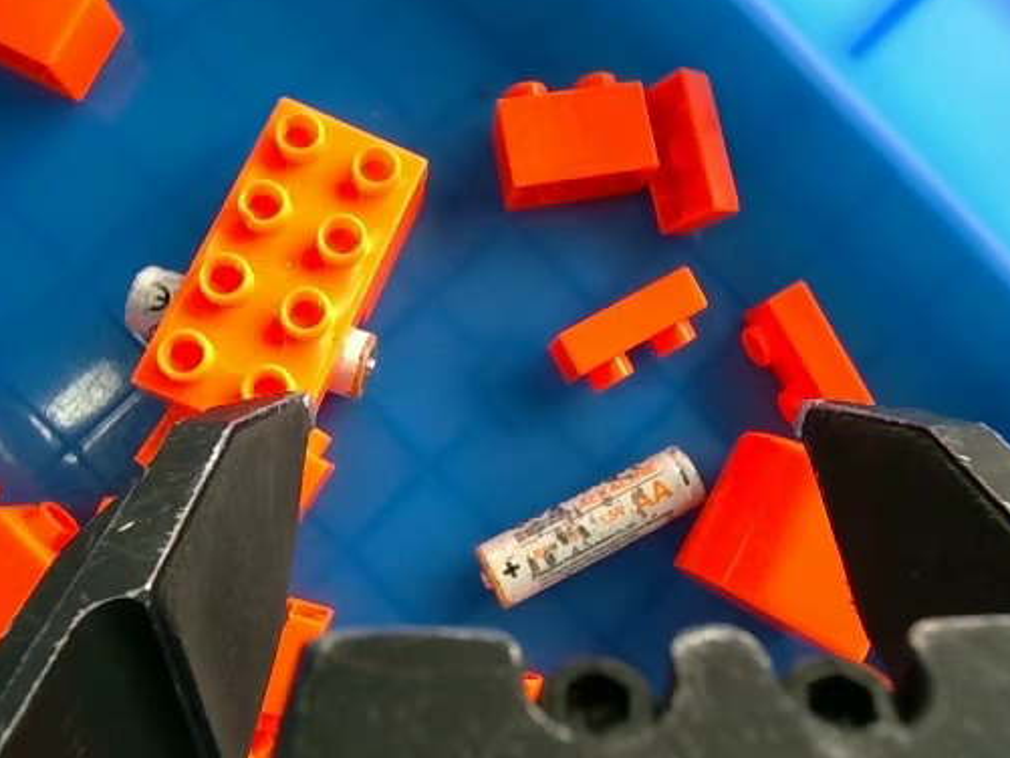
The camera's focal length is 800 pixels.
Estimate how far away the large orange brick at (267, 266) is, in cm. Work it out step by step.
Actual size ≈ 3.1 cm
Edge pixels: (208, 235), (363, 318)
Size in the image = √((363 − 208)² + (318 − 235)²) = 176 px
Distance from the camera = focal length × actual size ÷ size in the image = 800 × 3.1 ÷ 176 = 14.1 cm
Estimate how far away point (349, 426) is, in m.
0.162
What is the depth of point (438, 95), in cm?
17.0
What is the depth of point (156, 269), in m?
0.154
